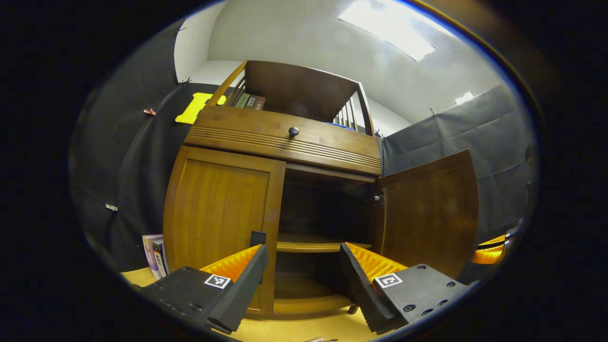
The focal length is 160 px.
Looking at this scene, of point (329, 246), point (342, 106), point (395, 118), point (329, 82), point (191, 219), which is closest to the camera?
point (191, 219)

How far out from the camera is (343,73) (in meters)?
1.62

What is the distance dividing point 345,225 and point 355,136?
380 mm

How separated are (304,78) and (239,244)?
81.6cm

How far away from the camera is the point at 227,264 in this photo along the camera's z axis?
9.1 centimetres

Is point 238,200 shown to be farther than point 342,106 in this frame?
No

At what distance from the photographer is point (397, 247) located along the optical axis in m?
0.28

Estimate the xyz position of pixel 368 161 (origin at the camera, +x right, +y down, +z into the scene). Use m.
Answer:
(0.194, -0.037, 0.418)

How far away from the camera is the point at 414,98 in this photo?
5.342ft

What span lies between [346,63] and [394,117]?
4.228 feet

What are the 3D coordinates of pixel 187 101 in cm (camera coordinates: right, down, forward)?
(-79.0, -55.6, 71.2)

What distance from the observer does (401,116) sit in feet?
7.09

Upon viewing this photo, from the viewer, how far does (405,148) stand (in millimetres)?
1108

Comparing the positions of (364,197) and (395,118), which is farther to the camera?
(395,118)

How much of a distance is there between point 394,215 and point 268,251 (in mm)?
316

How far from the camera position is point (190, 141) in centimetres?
30.2

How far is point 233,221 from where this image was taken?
0.923ft

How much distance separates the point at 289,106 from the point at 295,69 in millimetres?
299

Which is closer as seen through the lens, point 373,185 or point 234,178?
point 234,178

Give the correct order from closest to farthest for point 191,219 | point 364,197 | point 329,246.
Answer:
point 191,219
point 329,246
point 364,197

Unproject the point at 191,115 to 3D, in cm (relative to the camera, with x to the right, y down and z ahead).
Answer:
(-69.6, -40.3, 69.9)

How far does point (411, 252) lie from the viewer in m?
0.23
